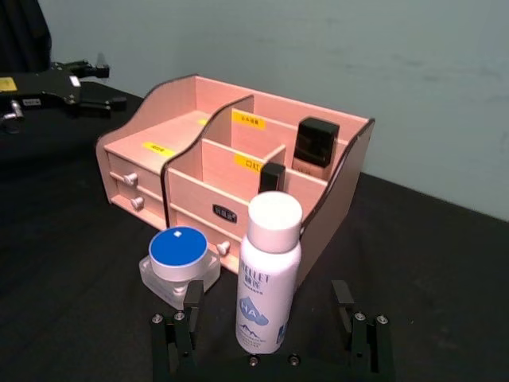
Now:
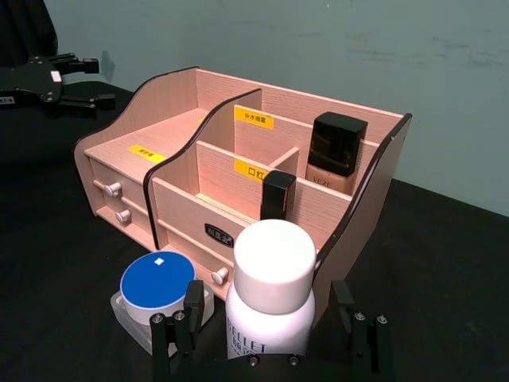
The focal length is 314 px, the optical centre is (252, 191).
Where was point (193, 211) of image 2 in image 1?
[203, 194]
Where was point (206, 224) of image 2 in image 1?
[214, 205]
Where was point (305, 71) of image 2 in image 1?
[290, 79]
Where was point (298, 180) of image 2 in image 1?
[287, 170]
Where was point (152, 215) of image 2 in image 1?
[166, 199]
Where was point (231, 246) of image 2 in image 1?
[234, 221]
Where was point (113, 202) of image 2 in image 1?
[126, 191]
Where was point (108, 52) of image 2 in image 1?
[104, 55]
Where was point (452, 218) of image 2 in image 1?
[411, 204]
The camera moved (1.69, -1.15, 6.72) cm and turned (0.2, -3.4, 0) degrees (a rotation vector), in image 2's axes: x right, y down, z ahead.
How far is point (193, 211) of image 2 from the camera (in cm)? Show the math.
In image 1: (203, 194)
Lens distortion: small
Corrected for the turn = (203, 194) rotated by (-0.2, 3.4, 0) degrees = (222, 195)
Shift in x = 222 − 193 = 29 px
Pixels from centre = 222 − 252 = -30 px
Depth = (focal length × move right − pixels from centre × move ahead) ÷ shift = (314 × 1.69 − (-30) × 6.72) ÷ 29 = (530.66 − (-201.6)) ÷ 29 = 732.26 ÷ 29 = 25.3 cm
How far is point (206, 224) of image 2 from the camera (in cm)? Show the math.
In image 1: (214, 205)
Lens distortion: small
Corrected for the turn = (214, 205) rotated by (-0.2, 3.4, 0) degrees = (233, 206)
Shift in x = 233 − 206 = 27 px
Pixels from centre = 233 − 252 = -19 px
Depth = (focal length × move right − pixels from centre × move ahead) ÷ shift = (314 × 1.69 − (-19) × 6.72) ÷ 27 = (530.66 − (-127.68)) ÷ 27 = 658.34 ÷ 27 = 24.4 cm
